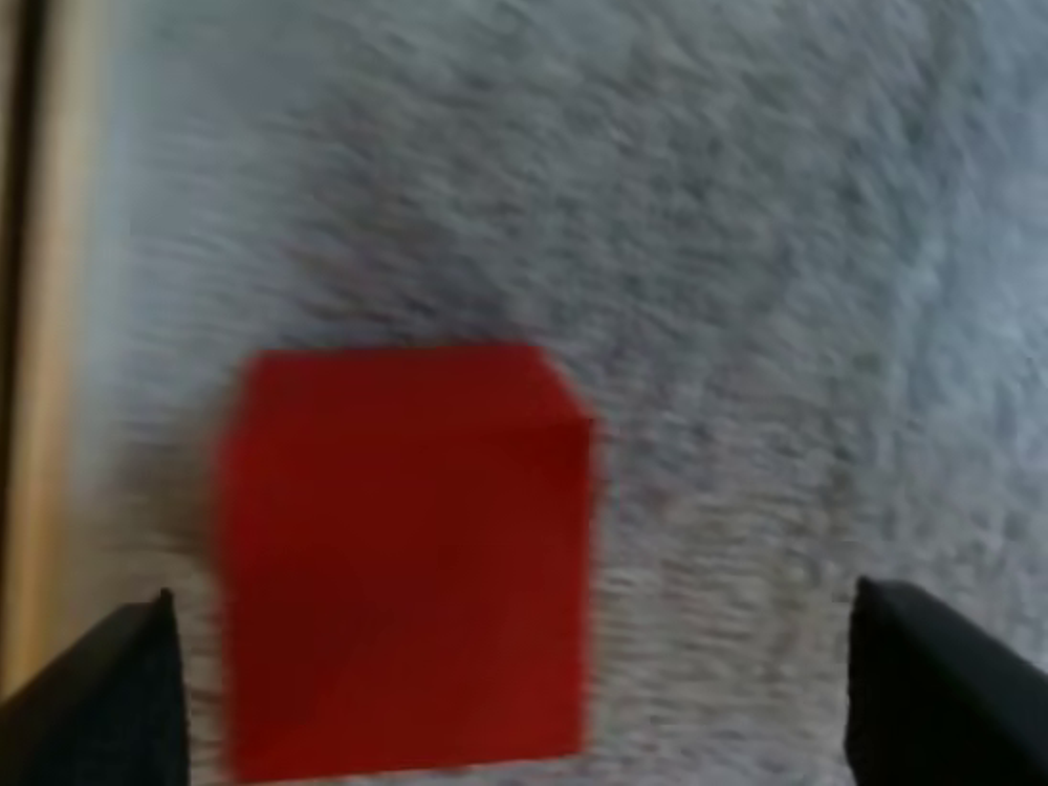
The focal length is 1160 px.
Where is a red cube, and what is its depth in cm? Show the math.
Pixel: (408, 509)
Edge pixels: (222, 568), (589, 555)
Size in pixels = √((589 - 222)² + (568 - 555)²) = 367 px
True size ≈ 3.9 cm
Distance from the camera = focal length · true size / size in pixels = 1160 · 3.9 / 367 = 12.3 cm
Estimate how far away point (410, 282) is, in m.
0.156
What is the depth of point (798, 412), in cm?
16.4
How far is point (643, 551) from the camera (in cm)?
16.7
